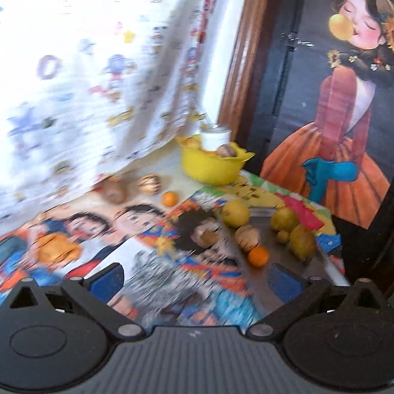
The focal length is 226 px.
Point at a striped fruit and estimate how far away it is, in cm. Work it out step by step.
Location: (150, 184)
Opposite edges: (138, 187), (161, 181)
Size in the image = √((161 - 138)² + (187 - 181)²) = 24 px
Actual size ≈ 5.0 cm
Depth = focal length × actual size / size in the image = 226 × 5.0 / 24 = 47.1 cm
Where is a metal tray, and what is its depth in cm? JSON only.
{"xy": [324, 267], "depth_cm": 37.3}
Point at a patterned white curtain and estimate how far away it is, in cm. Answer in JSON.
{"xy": [58, 106], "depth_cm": 23.3}
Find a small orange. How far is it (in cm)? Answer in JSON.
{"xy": [258, 257], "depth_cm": 34.5}
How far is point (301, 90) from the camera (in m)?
0.732
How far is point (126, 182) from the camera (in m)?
0.515
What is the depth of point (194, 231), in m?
0.410
